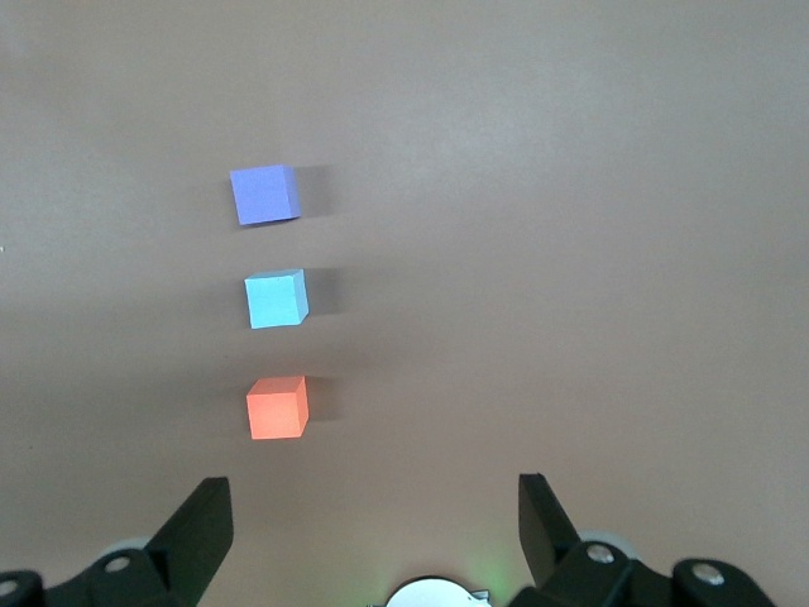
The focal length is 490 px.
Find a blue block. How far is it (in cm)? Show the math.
Position in the image: (276, 294)
Endpoints: (248, 302), (306, 295)
Size in the image = sqrt((306 - 248)^2 + (302 - 295)^2) = 58 px
True size: about 6.9 cm
Depth = focal length * true size / size in the image = 490 * 6.9 / 58 = 58.3 cm
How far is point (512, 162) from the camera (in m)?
0.604
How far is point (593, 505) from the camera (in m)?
0.718
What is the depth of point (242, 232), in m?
0.617
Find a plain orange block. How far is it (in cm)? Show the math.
Position in the image: (276, 398)
Endpoints: (248, 410), (308, 406)
Size in the image = sqrt((308 - 248)^2 + (410 - 406)^2) = 60 px
True size: about 7.4 cm
Depth = focal length * true size / size in the image = 490 * 7.4 / 60 = 60.4 cm
